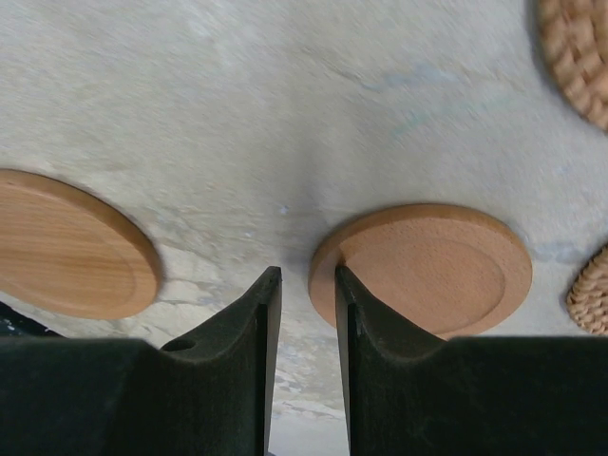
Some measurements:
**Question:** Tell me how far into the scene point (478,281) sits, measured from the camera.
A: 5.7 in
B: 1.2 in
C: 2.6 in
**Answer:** A

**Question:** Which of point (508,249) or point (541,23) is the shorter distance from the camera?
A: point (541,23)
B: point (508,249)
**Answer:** A

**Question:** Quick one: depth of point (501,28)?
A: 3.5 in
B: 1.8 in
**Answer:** A

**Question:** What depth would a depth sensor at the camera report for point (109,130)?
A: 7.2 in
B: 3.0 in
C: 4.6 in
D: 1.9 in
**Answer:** C

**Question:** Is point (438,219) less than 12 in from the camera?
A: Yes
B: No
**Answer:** A

